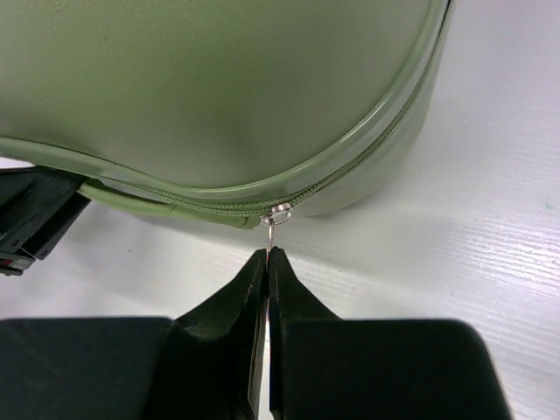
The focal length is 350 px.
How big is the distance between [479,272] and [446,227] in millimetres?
35

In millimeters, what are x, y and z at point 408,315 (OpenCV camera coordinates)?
(86, 69, 229)

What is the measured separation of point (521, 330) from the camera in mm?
203

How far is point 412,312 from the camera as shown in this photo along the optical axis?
0.23 metres

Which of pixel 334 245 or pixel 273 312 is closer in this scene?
pixel 273 312

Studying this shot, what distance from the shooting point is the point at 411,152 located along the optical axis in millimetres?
247

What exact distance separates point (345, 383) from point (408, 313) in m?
0.22

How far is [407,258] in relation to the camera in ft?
0.78

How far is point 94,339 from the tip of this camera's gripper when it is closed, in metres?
0.12

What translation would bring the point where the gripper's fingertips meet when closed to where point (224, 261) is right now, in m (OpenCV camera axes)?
(-0.044, 0.021, 0.146)

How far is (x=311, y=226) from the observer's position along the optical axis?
26.8 centimetres

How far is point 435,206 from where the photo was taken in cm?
23.4

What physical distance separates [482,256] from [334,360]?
0.749 feet

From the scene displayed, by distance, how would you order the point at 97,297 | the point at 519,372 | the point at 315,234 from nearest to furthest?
the point at 519,372
the point at 315,234
the point at 97,297

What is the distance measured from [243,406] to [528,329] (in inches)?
8.30

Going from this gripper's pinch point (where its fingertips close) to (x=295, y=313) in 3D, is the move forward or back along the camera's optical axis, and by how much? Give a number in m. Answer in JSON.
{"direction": "back", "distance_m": 0.071}

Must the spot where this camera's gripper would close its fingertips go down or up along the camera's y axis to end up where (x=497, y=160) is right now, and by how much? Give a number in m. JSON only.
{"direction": "up", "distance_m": 0.055}

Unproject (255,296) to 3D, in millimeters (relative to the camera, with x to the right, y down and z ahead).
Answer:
(-7, 22, 93)

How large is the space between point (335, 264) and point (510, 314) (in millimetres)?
115

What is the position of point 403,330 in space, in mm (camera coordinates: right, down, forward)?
(11, 10, 30)

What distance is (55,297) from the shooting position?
36.3 cm

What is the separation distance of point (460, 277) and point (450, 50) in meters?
0.17

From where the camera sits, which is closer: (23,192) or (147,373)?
(147,373)

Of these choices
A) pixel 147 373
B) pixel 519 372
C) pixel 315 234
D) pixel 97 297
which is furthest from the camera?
pixel 97 297

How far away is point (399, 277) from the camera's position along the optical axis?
9.29 inches

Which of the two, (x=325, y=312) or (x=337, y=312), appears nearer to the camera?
(x=325, y=312)

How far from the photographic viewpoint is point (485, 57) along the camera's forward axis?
9.39 inches
